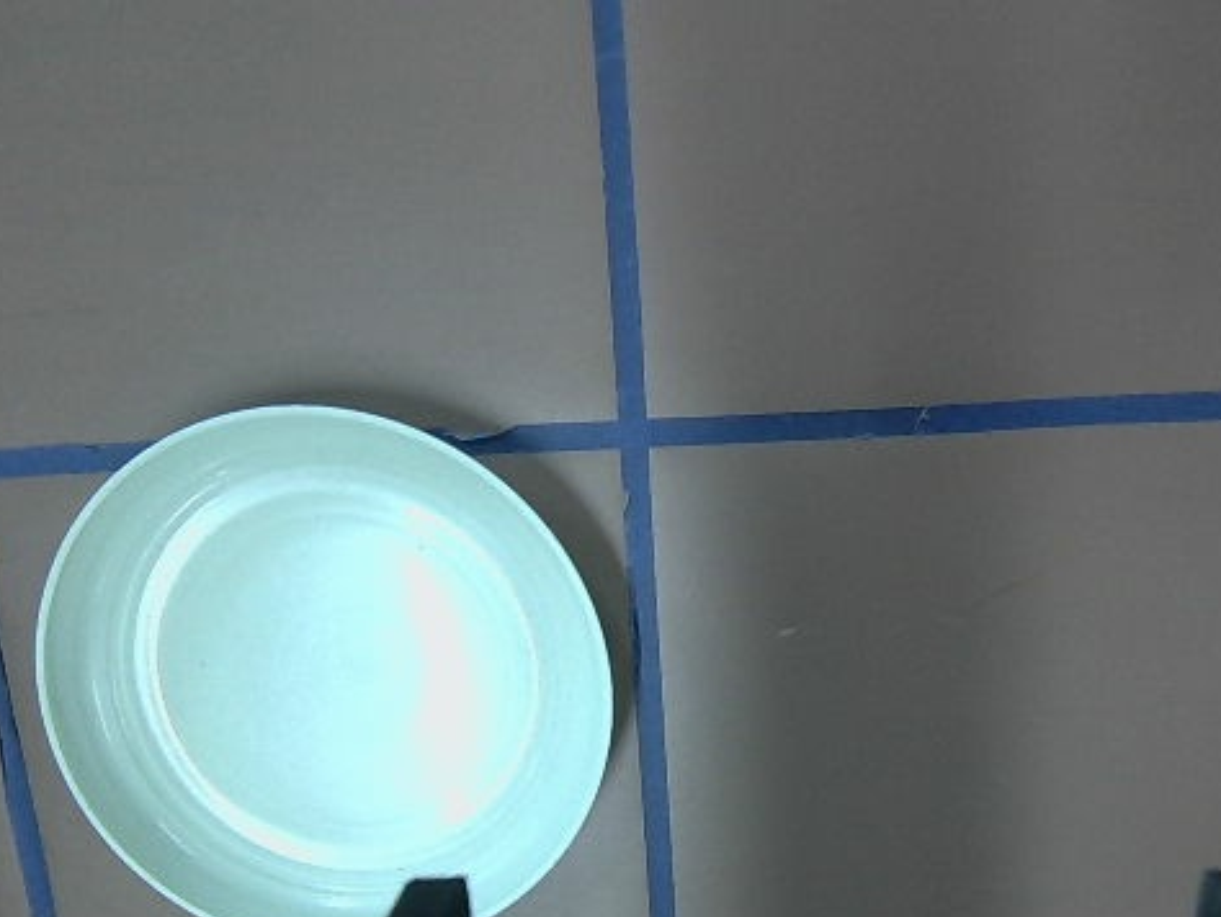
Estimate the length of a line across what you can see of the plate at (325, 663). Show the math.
Actual size ≈ 19.5 cm
Opposite edges: (52, 744), (591, 606)
Apparent size = √((591 - 52)² + (744 - 606)²) = 556 px
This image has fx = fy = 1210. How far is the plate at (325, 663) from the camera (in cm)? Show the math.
Depth = focal length × actual size / apparent size = 1210 × 19.5 / 556 = 42.4 cm
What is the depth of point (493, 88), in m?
0.386
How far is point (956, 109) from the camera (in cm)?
38.6
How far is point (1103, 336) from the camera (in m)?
0.403
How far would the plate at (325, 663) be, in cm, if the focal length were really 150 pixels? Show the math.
Depth = focal length × actual size / apparent size = 150 × 19.5 / 556 = 5.3 cm
